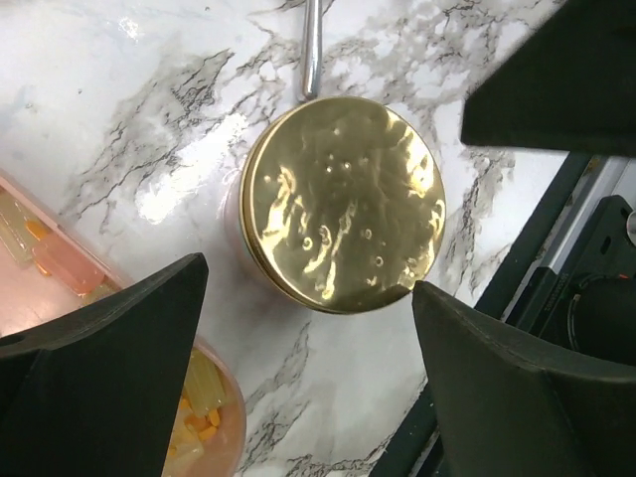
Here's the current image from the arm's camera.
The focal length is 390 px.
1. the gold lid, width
~0.083 m
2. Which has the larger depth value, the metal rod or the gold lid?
the metal rod
